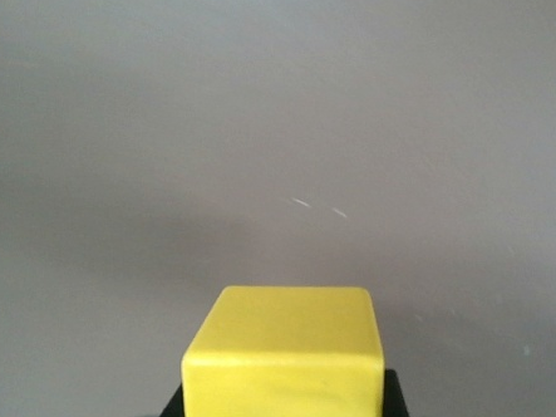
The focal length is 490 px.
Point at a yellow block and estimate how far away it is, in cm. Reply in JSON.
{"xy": [284, 361], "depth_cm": 11.7}
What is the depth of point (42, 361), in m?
0.30
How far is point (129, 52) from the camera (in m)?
0.26
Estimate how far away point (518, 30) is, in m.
0.25
